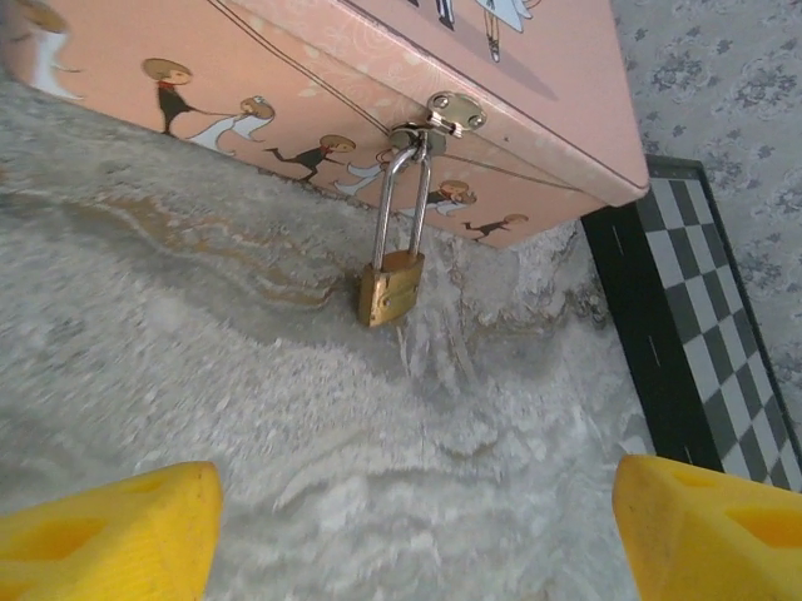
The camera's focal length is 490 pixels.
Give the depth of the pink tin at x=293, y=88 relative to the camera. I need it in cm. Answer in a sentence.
From where the picture was taken, the pink tin at x=293, y=88 is about 15.1 cm away.
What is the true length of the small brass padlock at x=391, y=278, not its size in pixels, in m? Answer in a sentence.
In the real world, the longest dimension of the small brass padlock at x=391, y=278 is about 0.078 m.
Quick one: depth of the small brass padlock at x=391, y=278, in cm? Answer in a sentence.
The range from the camera to the small brass padlock at x=391, y=278 is 19.5 cm.
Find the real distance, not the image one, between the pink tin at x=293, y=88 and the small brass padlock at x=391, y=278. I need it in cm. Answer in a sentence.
The distance from the pink tin at x=293, y=88 to the small brass padlock at x=391, y=278 is 7.7 cm.
